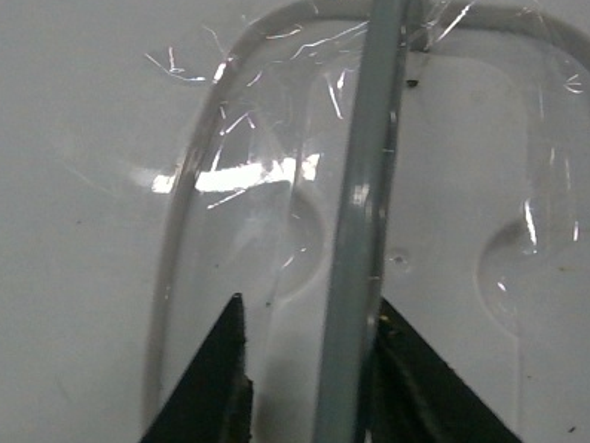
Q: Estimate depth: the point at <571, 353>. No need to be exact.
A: The camera is separated from the point at <571, 353> by 12 cm.
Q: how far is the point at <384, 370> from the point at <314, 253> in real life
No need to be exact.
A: The distance of the point at <314, 253> from the point at <384, 370> is about 5 cm.
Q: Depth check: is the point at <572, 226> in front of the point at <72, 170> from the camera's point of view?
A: Yep
